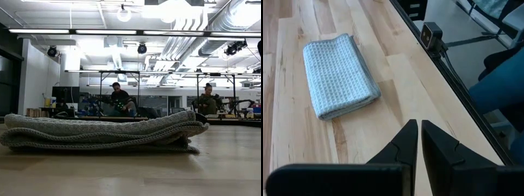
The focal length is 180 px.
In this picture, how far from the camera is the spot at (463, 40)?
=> Maybe 1878 millimetres.
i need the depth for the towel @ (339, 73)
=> Estimated at 330 millimetres.
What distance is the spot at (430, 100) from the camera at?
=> The camera is 325 millimetres from the spot at (430, 100).
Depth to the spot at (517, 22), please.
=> It's roughly 806 millimetres from the lens.
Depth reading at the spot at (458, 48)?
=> Depth: 1783 millimetres.
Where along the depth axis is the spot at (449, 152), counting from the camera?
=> Close to 65 millimetres.
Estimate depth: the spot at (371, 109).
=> The depth is 307 millimetres.
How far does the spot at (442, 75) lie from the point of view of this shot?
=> Somewhere near 367 millimetres.
